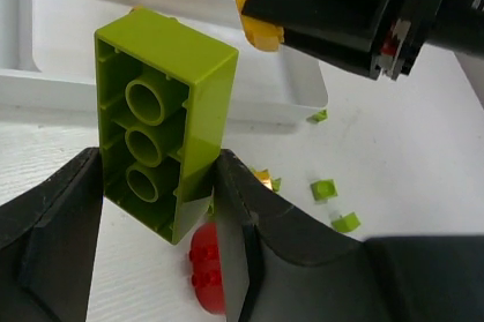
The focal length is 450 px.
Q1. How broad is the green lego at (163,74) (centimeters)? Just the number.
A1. 3.5

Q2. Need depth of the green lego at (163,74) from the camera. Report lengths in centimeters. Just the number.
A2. 11.2

